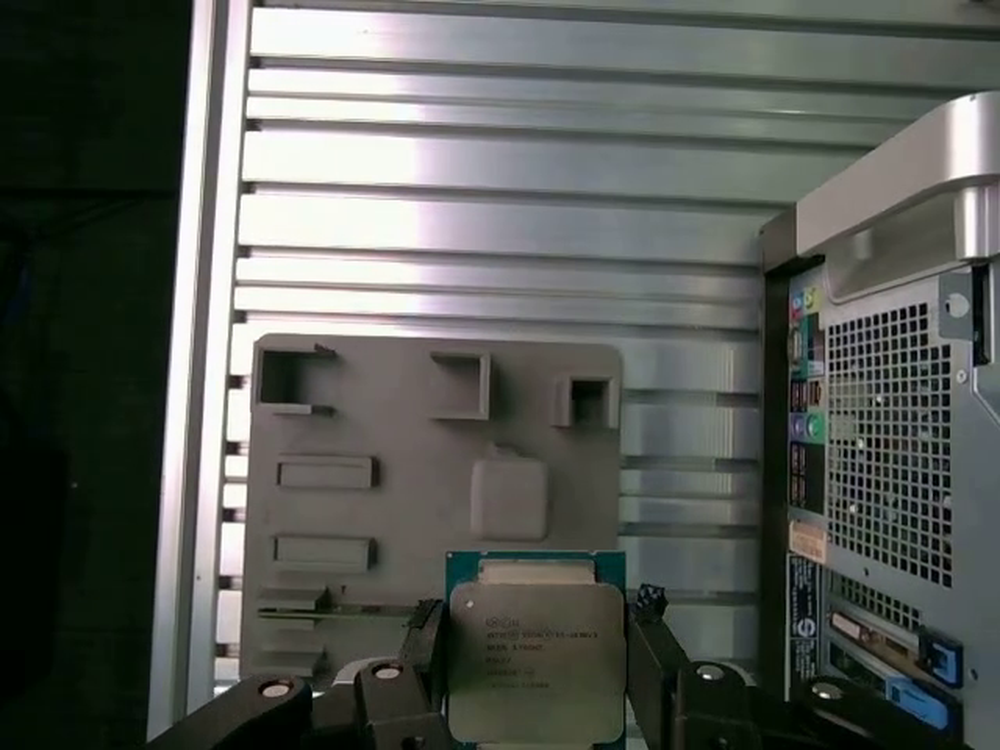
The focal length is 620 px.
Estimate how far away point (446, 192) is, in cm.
38.0
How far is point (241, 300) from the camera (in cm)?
37.5
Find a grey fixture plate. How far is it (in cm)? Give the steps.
Location: (391, 469)
Endpoints: (246, 504), (619, 518)
Span in the image = sqrt((619 - 246)^2 + (518 - 504)^2) = 373 px
Physical span ≈ 21.9 cm
Distance = focal length * physical span / span in the image = 620 * 21.9 / 373 = 36.4 cm
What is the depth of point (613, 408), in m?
0.328
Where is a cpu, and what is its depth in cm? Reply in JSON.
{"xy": [535, 657], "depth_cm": 14.9}
